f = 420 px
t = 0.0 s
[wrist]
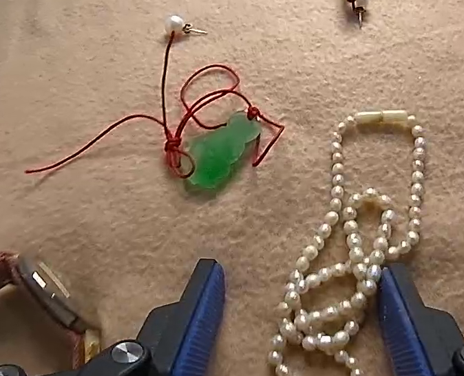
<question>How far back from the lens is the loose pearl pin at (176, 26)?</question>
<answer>17.7 centimetres, roughly.</answer>
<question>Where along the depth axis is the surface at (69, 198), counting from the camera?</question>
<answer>The surface at (69, 198) sits about 14.7 centimetres away.</answer>
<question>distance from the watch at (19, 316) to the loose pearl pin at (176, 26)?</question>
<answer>roughly 13.4 centimetres</answer>
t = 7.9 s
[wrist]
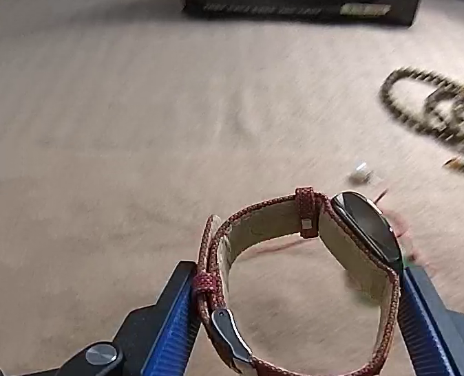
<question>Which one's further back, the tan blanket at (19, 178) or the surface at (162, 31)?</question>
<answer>The surface at (162, 31), it's more distant.</answer>
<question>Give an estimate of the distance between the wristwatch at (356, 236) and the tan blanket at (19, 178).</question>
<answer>Close to 22.5 centimetres.</answer>
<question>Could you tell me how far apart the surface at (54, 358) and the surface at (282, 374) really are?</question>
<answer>13.4 centimetres or so.</answer>
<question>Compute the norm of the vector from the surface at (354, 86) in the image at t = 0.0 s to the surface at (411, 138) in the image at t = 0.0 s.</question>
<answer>My estimate is 3.0 centimetres.</answer>
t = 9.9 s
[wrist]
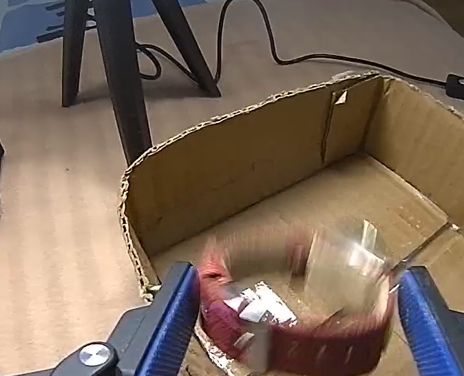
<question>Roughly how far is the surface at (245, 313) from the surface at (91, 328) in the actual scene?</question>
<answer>12.8 centimetres</answer>
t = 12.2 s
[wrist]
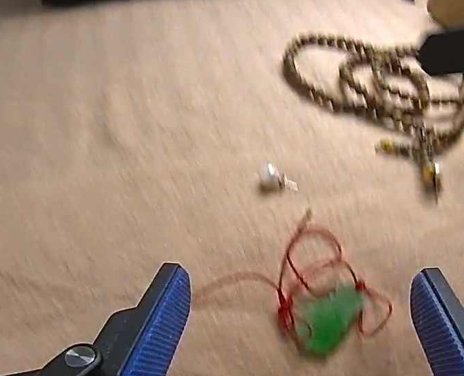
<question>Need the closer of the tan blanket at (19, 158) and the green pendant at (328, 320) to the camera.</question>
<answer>It's the green pendant.</answer>
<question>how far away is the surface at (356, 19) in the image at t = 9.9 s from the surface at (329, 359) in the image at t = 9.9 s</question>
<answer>About 40.5 centimetres, straight-line.</answer>
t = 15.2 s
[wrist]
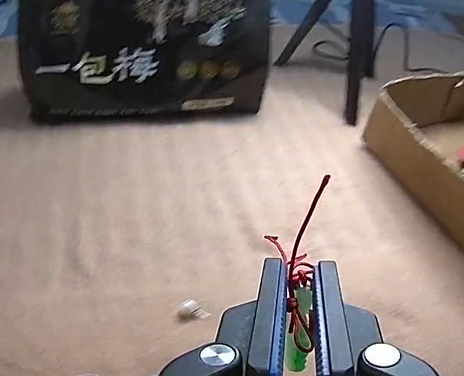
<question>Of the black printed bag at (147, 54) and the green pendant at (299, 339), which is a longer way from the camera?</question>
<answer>The black printed bag, it's more distant.</answer>
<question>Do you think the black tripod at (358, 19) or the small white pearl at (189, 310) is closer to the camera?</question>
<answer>the small white pearl</answer>
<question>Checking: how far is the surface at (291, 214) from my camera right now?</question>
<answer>Its depth is about 32.7 centimetres.</answer>
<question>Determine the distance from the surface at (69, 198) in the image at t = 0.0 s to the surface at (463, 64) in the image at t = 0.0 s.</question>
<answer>Looks like 16.4 centimetres.</answer>
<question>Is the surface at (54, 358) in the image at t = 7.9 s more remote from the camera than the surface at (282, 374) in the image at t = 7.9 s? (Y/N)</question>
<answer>Y.</answer>
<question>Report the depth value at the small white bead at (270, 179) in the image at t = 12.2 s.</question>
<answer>It's about 19.4 centimetres away.</answer>
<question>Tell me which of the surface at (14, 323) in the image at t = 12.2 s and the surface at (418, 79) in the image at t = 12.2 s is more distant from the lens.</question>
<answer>The surface at (418, 79) in the image at t = 12.2 s is farther.</answer>
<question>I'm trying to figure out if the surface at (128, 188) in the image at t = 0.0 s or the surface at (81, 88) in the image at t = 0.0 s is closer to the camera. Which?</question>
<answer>The surface at (128, 188) in the image at t = 0.0 s is in front.</answer>
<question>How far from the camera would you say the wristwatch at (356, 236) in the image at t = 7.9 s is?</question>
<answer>Depth: 11.2 centimetres.</answer>
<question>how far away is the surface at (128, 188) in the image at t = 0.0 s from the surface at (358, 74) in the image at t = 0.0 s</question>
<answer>My estimate is 9.6 centimetres.</answer>
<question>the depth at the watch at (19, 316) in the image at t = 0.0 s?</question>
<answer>Maybe 12.9 centimetres.</answer>
